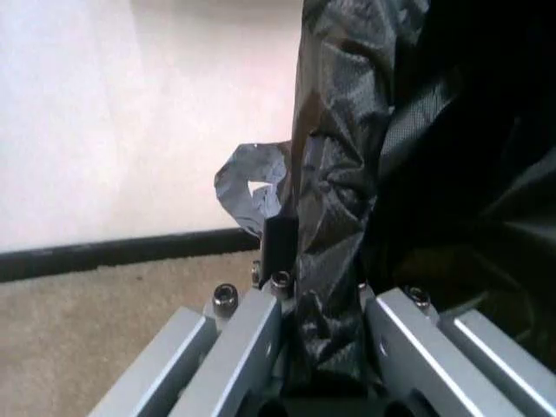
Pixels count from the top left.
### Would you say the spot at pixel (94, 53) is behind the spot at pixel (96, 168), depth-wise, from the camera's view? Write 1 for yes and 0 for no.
0

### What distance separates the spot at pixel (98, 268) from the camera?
approximately 557 millimeters

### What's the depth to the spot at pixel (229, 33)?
approximately 402 millimeters

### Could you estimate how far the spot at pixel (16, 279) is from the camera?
approximately 513 millimeters

